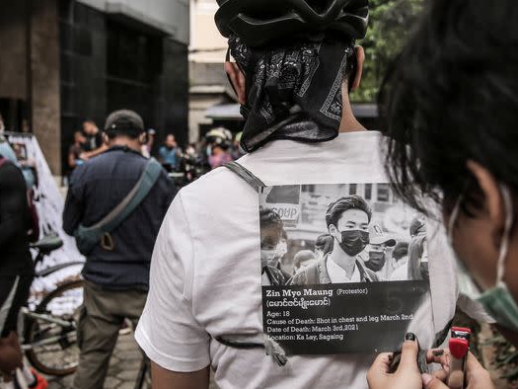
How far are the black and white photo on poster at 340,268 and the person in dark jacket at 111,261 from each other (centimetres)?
200 cm
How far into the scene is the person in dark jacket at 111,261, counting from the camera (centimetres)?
350 cm
